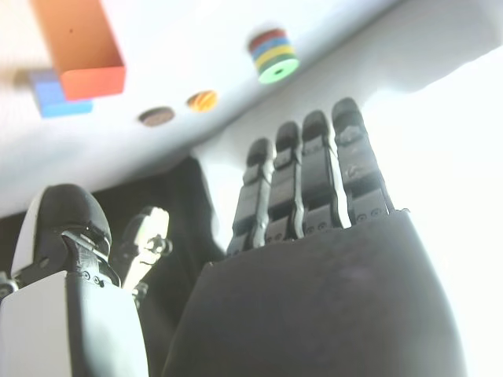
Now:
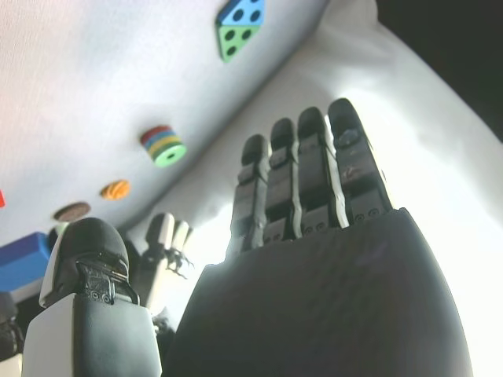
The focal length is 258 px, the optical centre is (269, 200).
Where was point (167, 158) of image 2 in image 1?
[275, 73]
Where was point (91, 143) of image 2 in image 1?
[201, 37]
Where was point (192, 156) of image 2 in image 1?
[286, 77]
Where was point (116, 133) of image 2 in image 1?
[230, 30]
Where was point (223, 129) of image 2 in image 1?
[332, 49]
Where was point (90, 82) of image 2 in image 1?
out of view
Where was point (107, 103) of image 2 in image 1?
out of view
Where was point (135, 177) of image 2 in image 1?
[224, 91]
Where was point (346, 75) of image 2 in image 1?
out of view
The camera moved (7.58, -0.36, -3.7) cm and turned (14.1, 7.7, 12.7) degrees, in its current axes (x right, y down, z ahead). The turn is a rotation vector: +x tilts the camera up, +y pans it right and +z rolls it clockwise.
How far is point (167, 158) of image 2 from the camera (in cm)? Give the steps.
Same point in image 1: (275, 73)
Lens distortion: small
Without the rotation = (275, 73) rotated by (-14.1, -7.7, -12.7) degrees = (222, 149)
Disparity in x = 222 - 167 = 55 px
Pixels from centre = 222 - 269 = -47 px
Depth = (focal length * move right - pixels from centre * move ahead) / disparity = (258 * 7.58 - (-47) * (-3.7)) / 55 = (1955.64 - 173.9) / 55 = 1781.74 / 55 = 32.4 cm
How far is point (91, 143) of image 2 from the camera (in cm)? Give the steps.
Same point in image 1: (201, 37)
Lens distortion: small
Without the rotation = (201, 37) rotated by (-14.1, -7.7, -12.7) degrees = (146, 130)
Disparity in x = 146 - 91 = 55 px
Pixels from centre = 146 - 269 = -123 px
Depth = (focal length * move right - pixels from centre * move ahead) / disparity = (258 * 7.58 - (-123) * (-3.7)) / 55 = (1955.64 - 455.1) / 55 = 1500.54 / 55 = 27.3 cm
